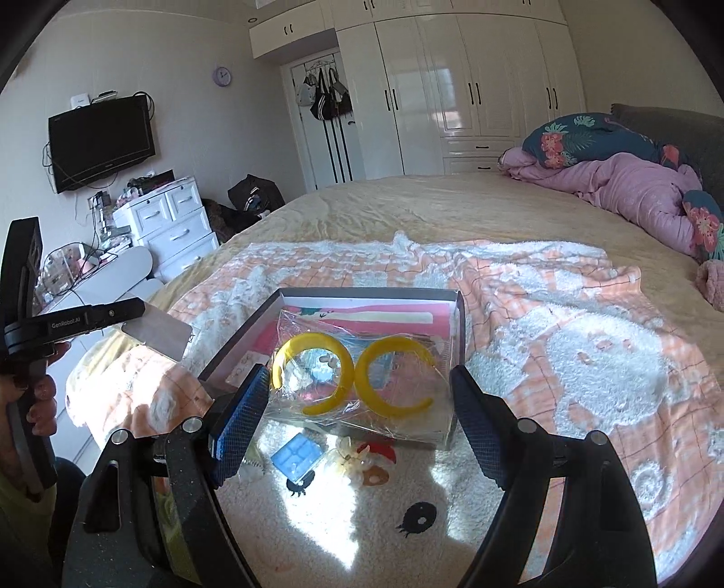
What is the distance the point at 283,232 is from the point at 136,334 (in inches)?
30.78

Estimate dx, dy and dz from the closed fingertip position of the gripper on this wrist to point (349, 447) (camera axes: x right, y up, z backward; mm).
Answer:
(-10, -98, -93)

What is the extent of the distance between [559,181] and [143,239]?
215.4 centimetres

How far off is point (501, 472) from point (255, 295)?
53.5cm

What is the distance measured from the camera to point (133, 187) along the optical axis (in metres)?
1.135

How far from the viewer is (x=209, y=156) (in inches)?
74.06

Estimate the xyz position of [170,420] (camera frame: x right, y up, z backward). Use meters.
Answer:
(-0.239, -0.156, -0.265)

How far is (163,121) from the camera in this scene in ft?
4.393

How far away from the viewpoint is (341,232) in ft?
2.645

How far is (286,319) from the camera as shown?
44.8 centimetres

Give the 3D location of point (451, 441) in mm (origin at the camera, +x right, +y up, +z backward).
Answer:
(84, -132, -220)

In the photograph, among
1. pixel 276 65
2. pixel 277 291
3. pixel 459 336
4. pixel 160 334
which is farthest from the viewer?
pixel 276 65

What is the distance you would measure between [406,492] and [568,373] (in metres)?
0.221

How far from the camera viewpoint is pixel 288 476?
0.670 ft

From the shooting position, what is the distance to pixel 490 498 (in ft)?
0.532

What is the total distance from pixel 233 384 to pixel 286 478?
15.3 centimetres

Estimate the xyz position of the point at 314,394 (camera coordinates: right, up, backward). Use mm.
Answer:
(-19, -42, -114)

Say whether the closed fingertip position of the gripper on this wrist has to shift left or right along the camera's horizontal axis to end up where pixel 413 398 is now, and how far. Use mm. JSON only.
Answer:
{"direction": "right", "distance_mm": 21}

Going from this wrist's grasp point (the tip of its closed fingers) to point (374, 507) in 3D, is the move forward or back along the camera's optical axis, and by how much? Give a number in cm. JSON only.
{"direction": "forward", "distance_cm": 5.3}

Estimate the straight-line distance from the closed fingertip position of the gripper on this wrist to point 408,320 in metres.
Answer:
0.274

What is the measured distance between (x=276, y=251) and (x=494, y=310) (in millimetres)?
608

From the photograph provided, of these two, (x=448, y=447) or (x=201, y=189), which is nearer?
(x=448, y=447)

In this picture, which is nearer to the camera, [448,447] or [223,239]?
[448,447]

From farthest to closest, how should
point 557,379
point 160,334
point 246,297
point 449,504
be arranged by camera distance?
point 246,297 > point 557,379 > point 160,334 > point 449,504

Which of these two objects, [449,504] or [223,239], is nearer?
[449,504]

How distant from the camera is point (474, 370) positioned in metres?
0.291

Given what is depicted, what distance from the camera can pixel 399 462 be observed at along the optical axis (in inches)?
8.63
